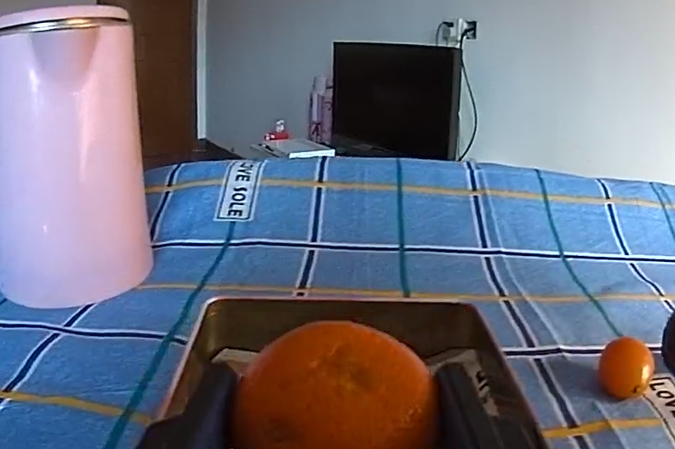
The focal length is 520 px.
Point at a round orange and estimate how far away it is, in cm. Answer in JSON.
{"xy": [337, 405], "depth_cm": 9.7}
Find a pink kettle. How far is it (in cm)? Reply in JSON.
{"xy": [58, 82], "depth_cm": 29.9}
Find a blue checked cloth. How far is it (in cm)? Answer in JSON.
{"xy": [25, 397], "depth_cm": 24.0}
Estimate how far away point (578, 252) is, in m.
0.461
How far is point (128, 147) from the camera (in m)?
0.367
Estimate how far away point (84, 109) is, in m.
0.319
